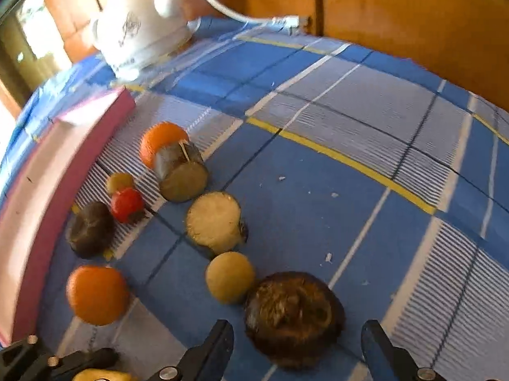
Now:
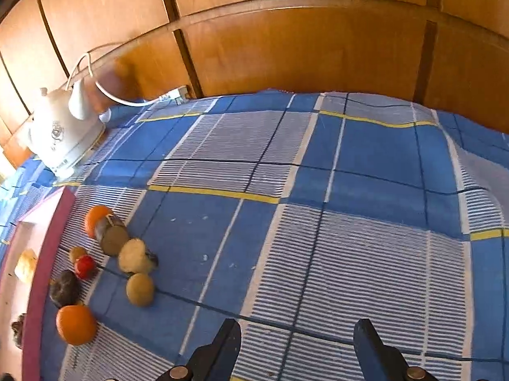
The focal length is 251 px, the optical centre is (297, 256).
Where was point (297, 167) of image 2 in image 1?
[455, 174]
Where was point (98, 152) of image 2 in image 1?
[176, 59]
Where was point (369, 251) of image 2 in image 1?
[506, 318]
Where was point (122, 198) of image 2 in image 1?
[203, 121]
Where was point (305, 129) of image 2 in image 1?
[460, 129]
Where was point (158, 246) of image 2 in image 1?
[253, 210]
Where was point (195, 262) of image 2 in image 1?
[311, 258]
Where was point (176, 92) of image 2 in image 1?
[295, 19]
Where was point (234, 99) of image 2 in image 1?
[370, 53]
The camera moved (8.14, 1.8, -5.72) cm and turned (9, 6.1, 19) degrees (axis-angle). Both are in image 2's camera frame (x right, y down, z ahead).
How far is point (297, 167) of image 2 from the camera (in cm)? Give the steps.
Match in image 1: (455, 174)
Lens distortion: too large to triangulate
Estimated depth ≈ 23.8 cm
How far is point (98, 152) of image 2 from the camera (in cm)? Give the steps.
Match in image 1: (176, 59)
Lens distortion: too large to triangulate
Estimated depth ≈ 32.0 cm
